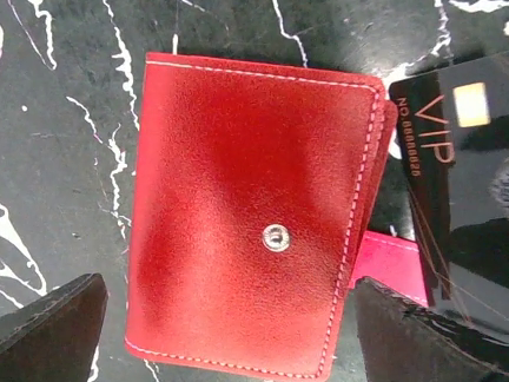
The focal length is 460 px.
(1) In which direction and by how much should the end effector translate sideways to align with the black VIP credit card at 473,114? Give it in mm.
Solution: 69 mm right.
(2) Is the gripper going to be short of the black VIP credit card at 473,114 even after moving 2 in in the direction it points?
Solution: No.
